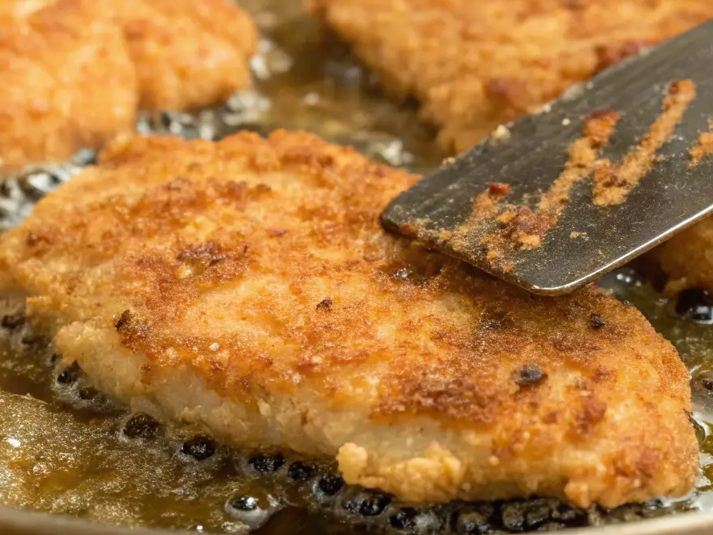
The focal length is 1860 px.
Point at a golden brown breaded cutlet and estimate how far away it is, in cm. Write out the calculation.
Pixel: (342, 326)
Edges: (26, 220), (694, 449)
Size in the image = √((694 - 26)² + (449 - 220)²) = 706 px
Physical size ≈ 12.8 cm
Distance from the camera = focal length · physical size / size in the image = 1860 · 12.8 / 706 = 33.7 cm
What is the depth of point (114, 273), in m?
0.36
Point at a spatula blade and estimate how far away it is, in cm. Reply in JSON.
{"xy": [698, 74], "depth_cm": 38.8}
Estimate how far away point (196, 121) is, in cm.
43.9
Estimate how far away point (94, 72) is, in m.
0.42
